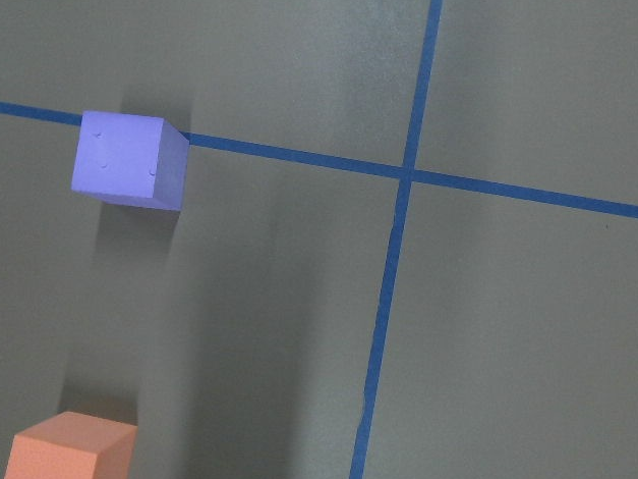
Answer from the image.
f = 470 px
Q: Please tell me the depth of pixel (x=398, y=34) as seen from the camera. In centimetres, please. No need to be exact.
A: approximately 40 cm
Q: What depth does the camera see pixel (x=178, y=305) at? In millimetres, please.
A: approximately 386 mm
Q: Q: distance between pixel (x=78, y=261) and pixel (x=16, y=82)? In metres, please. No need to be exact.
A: approximately 0.17 m
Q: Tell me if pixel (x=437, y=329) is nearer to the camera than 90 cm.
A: yep
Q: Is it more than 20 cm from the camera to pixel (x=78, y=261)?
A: yep
